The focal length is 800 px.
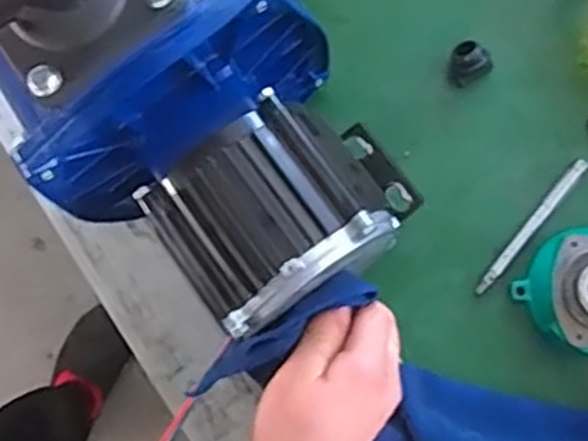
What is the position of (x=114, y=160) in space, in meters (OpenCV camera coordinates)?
(-0.114, -0.039, 0.528)

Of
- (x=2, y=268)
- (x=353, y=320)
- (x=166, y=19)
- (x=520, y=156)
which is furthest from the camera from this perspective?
(x=2, y=268)

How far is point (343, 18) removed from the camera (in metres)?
0.663

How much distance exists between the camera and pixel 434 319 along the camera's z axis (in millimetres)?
621

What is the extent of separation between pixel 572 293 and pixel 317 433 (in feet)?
0.740

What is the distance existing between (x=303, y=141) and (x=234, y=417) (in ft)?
0.816

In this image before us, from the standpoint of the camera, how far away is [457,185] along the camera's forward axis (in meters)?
0.636

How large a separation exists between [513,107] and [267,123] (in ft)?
0.806

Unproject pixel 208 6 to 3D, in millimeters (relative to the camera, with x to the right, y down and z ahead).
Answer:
(-49, -121, 455)

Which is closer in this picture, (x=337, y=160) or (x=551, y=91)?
(x=337, y=160)

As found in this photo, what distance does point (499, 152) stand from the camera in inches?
24.97

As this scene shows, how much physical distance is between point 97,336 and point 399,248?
0.845m

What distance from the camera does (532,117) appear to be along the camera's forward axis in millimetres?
633

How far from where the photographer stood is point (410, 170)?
2.110ft

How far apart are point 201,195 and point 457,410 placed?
0.256m

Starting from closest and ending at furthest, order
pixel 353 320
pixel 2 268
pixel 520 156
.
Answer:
pixel 353 320 → pixel 520 156 → pixel 2 268

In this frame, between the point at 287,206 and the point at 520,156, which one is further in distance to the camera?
the point at 520,156

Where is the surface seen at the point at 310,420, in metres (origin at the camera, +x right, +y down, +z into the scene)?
(0.010, 0.116, 0.479)

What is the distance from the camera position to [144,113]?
0.515 metres

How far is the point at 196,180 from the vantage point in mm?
486

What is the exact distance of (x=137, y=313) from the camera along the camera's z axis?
645 millimetres

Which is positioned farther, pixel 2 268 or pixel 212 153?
pixel 2 268

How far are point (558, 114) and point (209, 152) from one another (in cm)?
30.7
